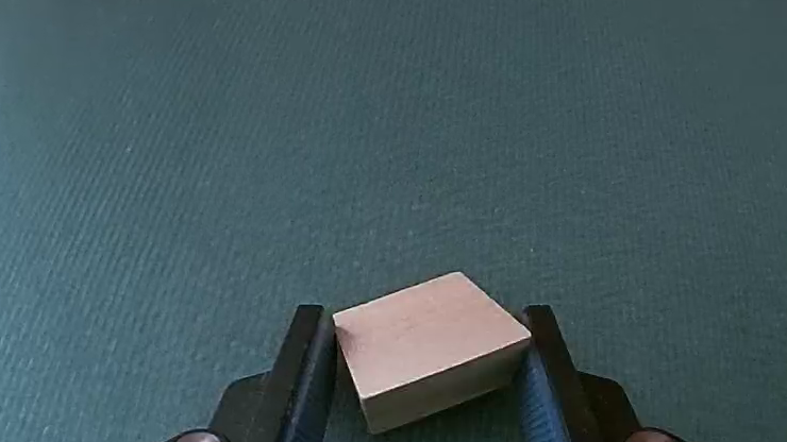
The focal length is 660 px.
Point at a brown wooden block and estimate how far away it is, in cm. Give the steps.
Location: (429, 347)
Edge pixels: (351, 375), (515, 318)
Size in the image = √((515 - 351)² + (375 - 318)²) = 174 px
Real size ≈ 3.1 cm
Distance = focal length × real size / size in the image = 660 × 3.1 / 174 = 11.8 cm
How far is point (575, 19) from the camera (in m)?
0.224
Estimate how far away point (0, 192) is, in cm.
14.7
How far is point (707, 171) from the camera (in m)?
0.184
